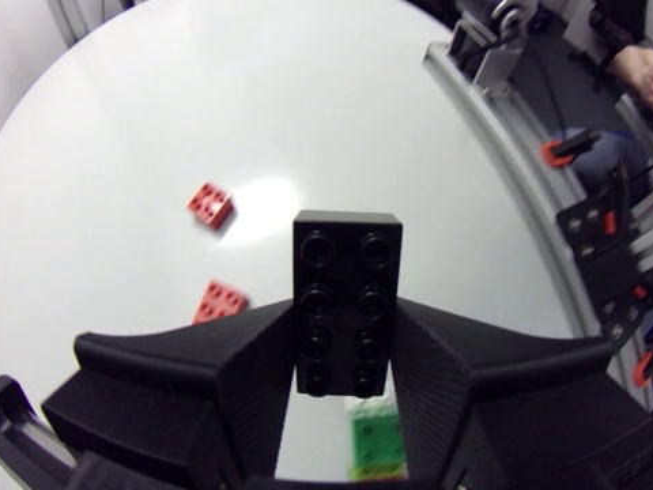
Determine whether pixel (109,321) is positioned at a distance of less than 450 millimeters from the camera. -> yes
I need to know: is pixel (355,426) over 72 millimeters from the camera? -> yes
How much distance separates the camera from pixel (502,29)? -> 22.8 centimeters
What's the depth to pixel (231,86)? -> 34.2 centimeters
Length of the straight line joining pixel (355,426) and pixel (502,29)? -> 37.5 centimeters
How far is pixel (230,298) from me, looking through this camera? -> 23.0 centimeters
